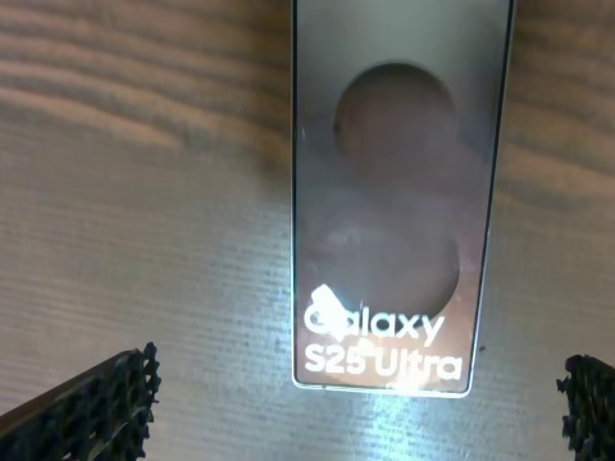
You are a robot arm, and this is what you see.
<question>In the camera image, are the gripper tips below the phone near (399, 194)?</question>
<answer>yes</answer>
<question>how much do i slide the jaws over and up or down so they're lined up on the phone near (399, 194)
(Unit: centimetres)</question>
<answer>1.2 cm right, 1.5 cm up</answer>
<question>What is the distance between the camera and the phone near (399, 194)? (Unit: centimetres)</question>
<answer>about 15.9 cm</answer>
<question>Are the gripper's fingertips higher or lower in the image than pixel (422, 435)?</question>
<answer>higher</answer>
